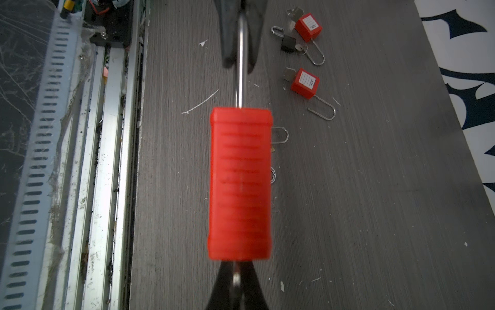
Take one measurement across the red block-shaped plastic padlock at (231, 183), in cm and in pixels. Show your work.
Real size ≈ 2.0 cm
Opposite edges: (210, 183), (270, 185)
Size in pixels = √((270 - 210)² + (185 - 183)²) = 60 px
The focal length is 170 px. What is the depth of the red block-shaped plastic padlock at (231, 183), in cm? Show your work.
Depth = focal length × real size / size in pixels = 170 × 2.0 / 60 = 5.7 cm
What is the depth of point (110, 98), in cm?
27.9
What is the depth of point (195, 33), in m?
0.34
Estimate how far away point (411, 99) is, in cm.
40.8
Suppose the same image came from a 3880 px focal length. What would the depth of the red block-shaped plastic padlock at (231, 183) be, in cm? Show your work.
Depth = focal length × real size / size in pixels = 3880 × 2.0 / 60 = 129.3 cm
